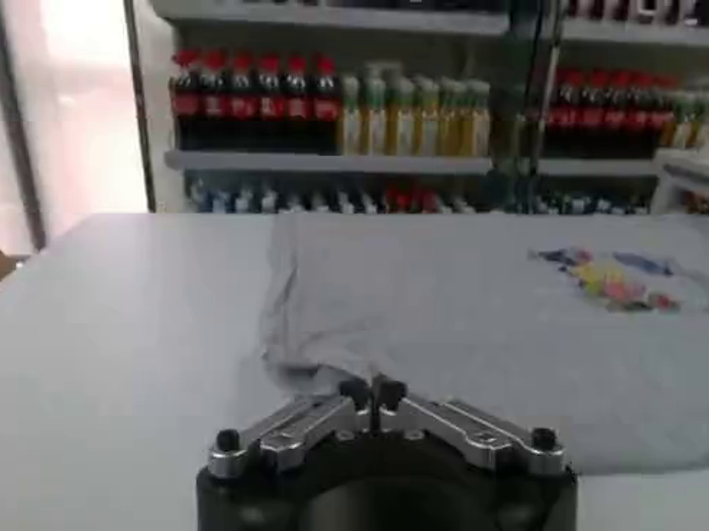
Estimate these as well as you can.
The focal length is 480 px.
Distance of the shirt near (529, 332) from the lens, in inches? 13.8 in
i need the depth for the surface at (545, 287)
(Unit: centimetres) 42.5 cm
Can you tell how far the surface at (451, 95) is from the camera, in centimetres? 129.8 cm
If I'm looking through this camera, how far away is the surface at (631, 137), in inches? 55.7 in
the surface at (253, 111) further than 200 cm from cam no
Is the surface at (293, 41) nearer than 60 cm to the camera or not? no
